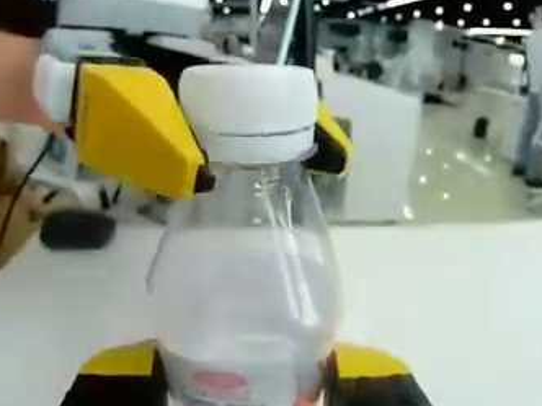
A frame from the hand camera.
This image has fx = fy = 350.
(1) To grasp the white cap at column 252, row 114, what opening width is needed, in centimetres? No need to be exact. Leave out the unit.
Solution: 3
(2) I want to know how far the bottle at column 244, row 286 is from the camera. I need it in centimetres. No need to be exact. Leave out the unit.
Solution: 8
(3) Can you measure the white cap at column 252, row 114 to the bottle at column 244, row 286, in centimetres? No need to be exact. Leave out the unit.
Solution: 4
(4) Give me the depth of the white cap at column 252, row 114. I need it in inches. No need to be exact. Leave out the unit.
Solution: 3
